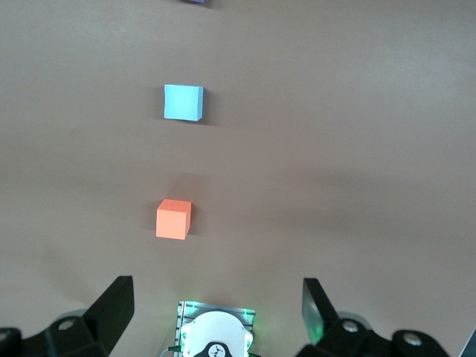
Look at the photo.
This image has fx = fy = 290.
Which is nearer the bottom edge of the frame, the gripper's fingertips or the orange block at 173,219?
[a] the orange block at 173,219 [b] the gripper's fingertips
[b] the gripper's fingertips
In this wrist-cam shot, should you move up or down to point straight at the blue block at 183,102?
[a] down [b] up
[b] up
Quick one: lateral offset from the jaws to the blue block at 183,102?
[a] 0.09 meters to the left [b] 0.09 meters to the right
[a] 0.09 meters to the left
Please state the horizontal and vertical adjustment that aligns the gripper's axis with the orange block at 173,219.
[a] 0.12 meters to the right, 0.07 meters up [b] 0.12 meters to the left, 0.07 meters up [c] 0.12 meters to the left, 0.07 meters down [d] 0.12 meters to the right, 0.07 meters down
[c] 0.12 meters to the left, 0.07 meters down
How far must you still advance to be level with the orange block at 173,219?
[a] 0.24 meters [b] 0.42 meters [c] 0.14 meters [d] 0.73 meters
[b] 0.42 meters
